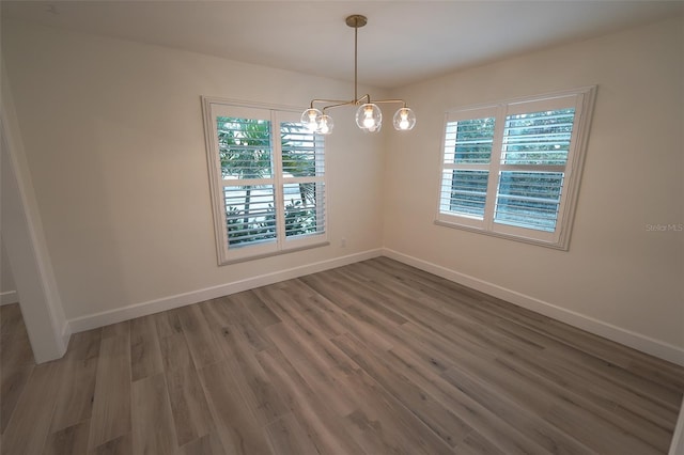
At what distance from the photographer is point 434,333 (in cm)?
268

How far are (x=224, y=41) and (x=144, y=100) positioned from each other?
933 millimetres

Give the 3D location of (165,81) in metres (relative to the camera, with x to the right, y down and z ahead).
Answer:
(-1.69, -1.39, 2.73)

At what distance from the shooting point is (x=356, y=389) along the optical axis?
6.66 ft

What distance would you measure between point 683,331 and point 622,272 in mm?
542

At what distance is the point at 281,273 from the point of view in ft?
12.5

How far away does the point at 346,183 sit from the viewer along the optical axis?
4.19 m

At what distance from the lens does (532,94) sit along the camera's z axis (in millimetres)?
2826

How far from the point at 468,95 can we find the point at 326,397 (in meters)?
3.44

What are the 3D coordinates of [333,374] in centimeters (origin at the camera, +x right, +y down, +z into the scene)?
(-6, 112, 217)

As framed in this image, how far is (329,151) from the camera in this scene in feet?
12.8

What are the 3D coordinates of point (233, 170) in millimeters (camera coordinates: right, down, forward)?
(-1214, -640, 3199)

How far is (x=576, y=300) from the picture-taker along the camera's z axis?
9.09ft

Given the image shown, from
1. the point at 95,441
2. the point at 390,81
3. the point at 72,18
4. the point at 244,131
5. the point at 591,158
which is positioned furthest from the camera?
the point at 390,81

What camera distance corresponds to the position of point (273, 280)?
3750 millimetres

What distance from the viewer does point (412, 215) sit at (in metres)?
4.24

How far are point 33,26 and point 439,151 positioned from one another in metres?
4.00

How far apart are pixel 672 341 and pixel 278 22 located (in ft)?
13.2

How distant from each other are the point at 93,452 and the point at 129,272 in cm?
166

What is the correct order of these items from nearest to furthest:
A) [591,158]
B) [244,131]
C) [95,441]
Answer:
[95,441] < [591,158] < [244,131]

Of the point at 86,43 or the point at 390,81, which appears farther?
the point at 390,81

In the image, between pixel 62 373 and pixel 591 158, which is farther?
pixel 591 158
